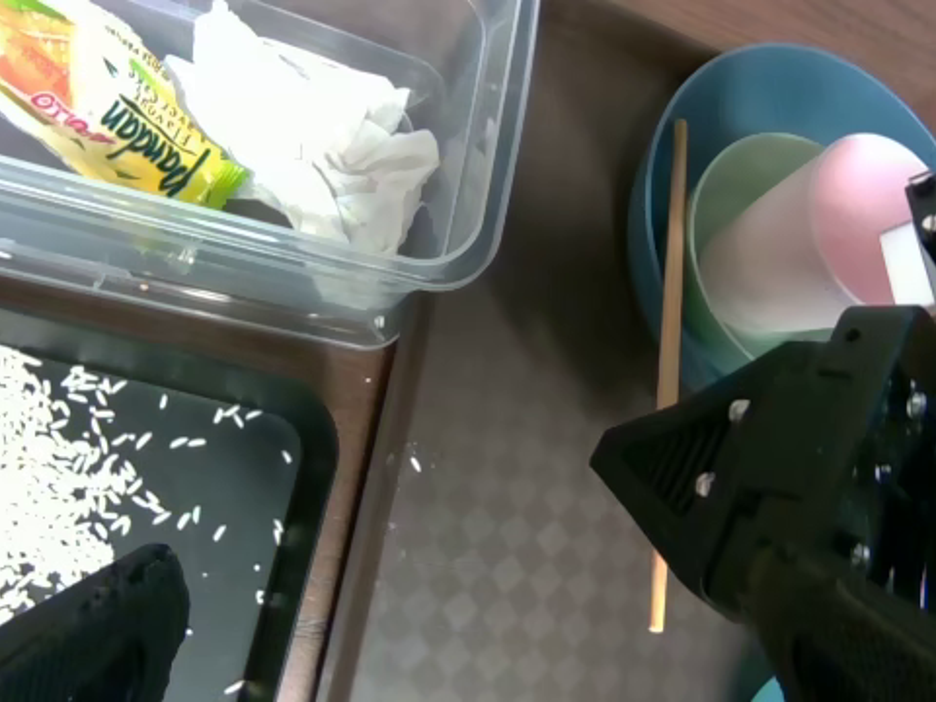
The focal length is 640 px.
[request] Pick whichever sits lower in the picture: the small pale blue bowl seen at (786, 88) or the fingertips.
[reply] the fingertips
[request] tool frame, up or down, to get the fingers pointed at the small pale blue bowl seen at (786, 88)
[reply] up
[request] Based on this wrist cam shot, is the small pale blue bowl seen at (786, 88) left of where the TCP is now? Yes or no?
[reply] no
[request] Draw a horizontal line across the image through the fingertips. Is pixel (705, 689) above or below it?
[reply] below
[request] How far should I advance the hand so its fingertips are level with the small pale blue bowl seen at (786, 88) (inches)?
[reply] approx. 11.2 inches
